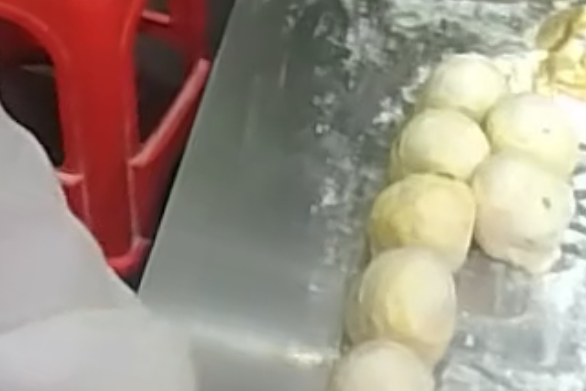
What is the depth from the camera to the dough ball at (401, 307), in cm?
46.9
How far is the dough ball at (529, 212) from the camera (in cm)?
51.8
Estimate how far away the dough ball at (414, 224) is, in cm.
50.7
